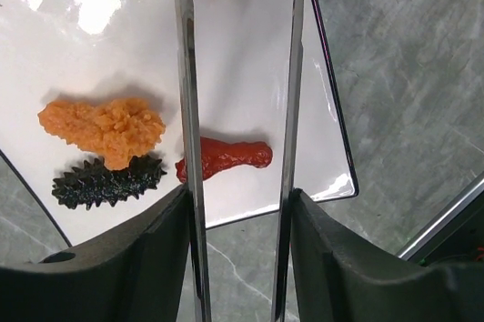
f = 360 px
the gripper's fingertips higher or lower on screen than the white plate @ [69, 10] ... lower
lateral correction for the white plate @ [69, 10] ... left
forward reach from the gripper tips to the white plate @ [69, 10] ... 9.7cm
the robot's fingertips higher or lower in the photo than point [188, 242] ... higher
